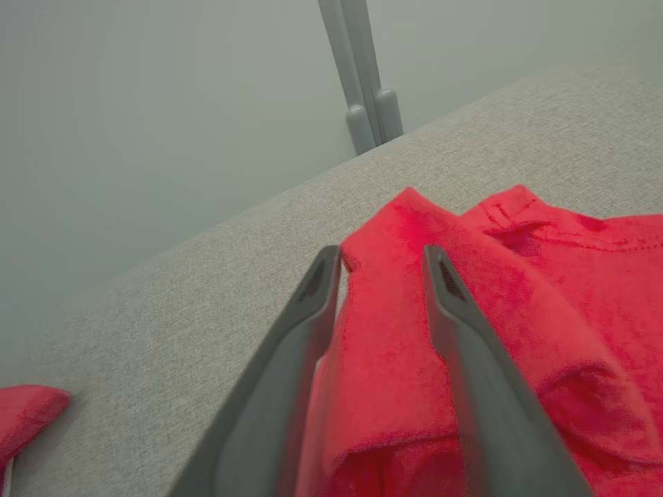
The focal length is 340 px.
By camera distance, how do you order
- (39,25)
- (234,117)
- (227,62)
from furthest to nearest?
(234,117)
(227,62)
(39,25)

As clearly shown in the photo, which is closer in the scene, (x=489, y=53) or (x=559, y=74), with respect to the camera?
(x=559, y=74)

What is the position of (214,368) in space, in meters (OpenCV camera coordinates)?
(-0.069, 0.071, 0.212)

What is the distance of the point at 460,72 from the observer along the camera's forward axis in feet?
2.022

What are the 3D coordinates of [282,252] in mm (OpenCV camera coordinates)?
(-36, 3, 256)

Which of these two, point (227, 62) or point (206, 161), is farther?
point (206, 161)

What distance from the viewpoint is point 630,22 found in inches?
26.33

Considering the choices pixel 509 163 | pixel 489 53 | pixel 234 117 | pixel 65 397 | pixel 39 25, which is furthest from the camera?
pixel 489 53

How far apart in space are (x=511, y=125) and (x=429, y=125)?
0.264 ft

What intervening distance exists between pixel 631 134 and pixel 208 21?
0.479 m

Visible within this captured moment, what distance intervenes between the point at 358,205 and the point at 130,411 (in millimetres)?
197

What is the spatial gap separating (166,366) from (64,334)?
0.377 feet

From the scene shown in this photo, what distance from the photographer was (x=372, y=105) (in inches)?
23.64

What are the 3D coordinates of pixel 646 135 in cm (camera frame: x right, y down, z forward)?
(23.8, -8.6, 22.2)

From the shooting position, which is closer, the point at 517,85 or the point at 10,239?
the point at 517,85

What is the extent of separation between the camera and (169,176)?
0.553 m

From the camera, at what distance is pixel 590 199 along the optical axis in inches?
8.00

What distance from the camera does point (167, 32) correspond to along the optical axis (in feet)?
1.390

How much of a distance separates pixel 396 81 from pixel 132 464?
24.19 inches

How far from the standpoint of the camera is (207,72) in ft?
1.546

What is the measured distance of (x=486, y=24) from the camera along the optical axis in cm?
56.7

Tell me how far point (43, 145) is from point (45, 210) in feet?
0.340

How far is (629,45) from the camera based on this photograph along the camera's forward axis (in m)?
0.305
